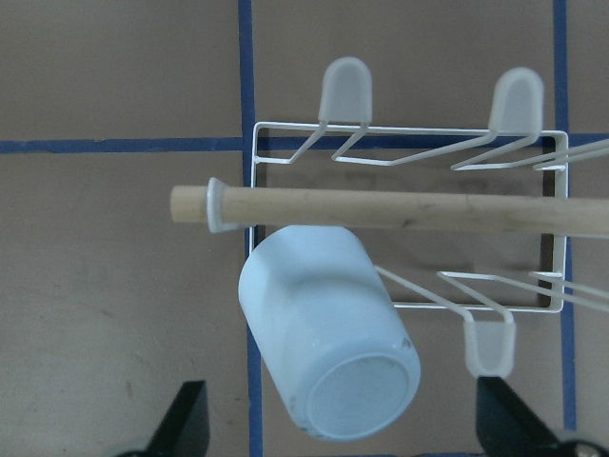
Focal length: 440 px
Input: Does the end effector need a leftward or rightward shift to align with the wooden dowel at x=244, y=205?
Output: The answer is left.
